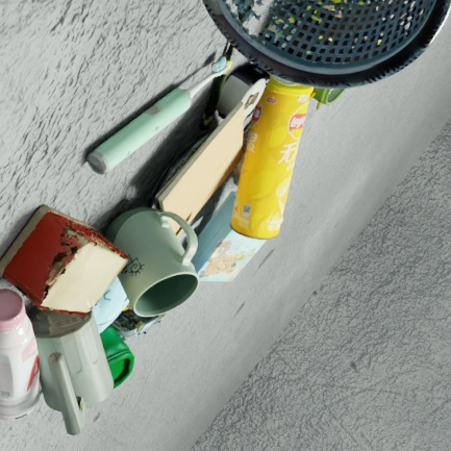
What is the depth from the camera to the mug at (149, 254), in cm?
109.9
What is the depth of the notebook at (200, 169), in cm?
118.7
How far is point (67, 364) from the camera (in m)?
1.04
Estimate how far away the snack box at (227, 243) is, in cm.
142.7
